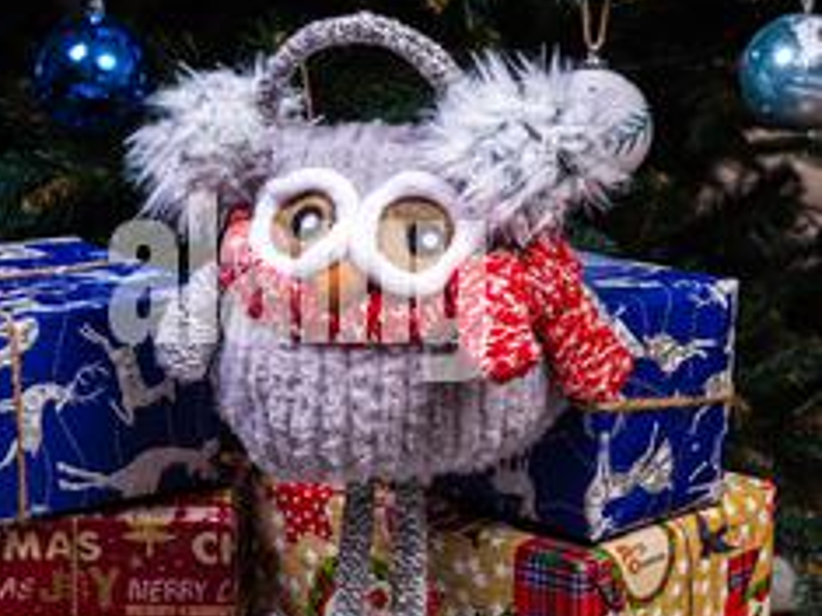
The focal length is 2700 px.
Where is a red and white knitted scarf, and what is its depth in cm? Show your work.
Pixel: (456, 316)
Opposite edges: (222, 281), (624, 344)
Size in pixels = sqrt((624 - 222)**2 + (344 - 281)**2) = 407 px
Actual size ~ 18.8 cm
Distance = focal length * actual size / size in pixels = 2700 * 18.8 / 407 = 124.7 cm
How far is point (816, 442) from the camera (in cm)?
164.5
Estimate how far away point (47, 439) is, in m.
1.39
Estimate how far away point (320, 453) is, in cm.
126.1
